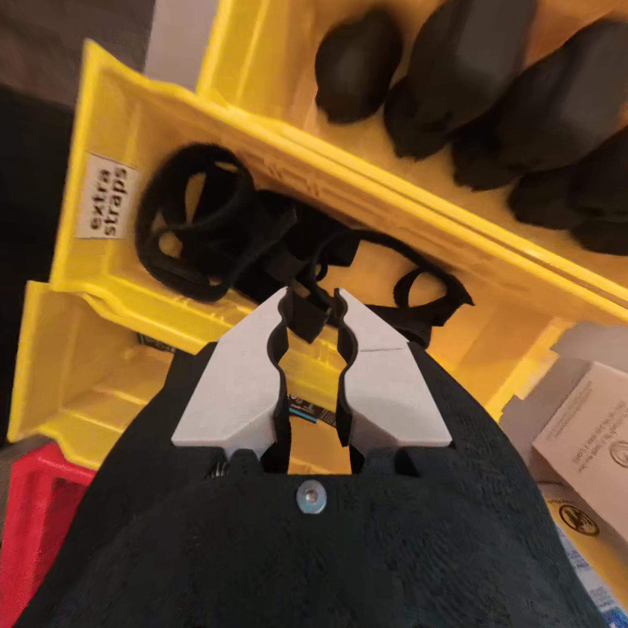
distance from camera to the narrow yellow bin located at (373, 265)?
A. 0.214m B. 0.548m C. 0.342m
A
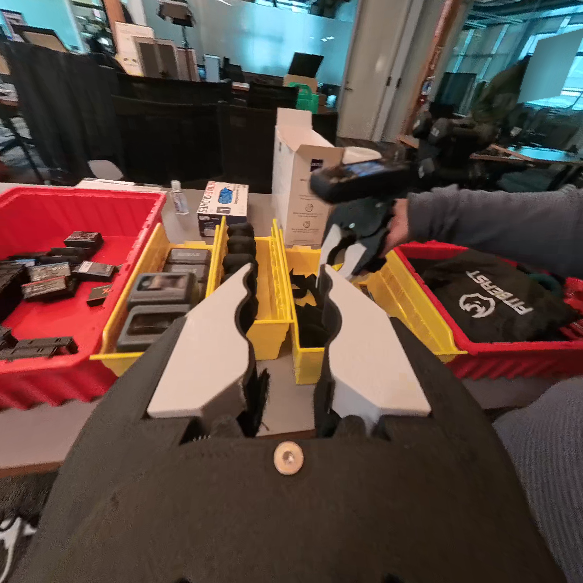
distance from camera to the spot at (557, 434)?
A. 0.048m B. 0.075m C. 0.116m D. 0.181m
D
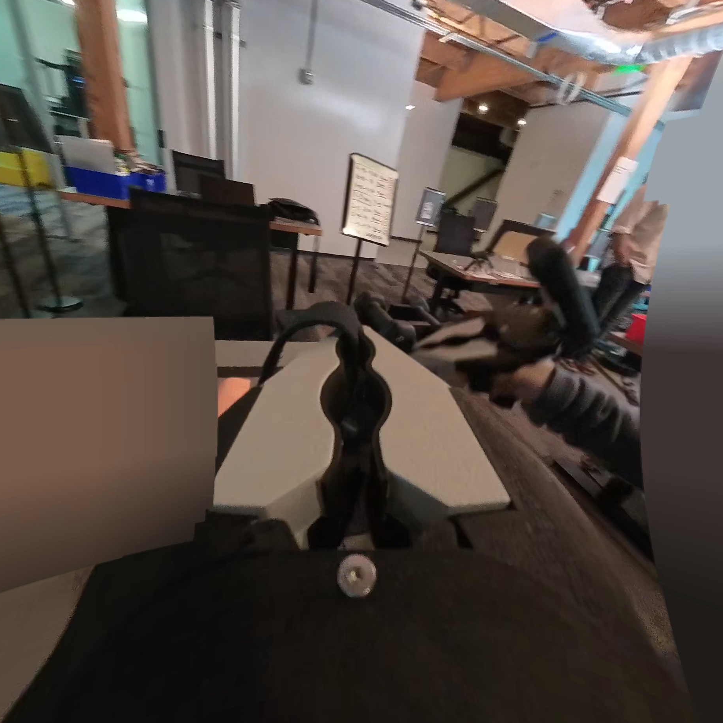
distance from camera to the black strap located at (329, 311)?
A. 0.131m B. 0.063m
A
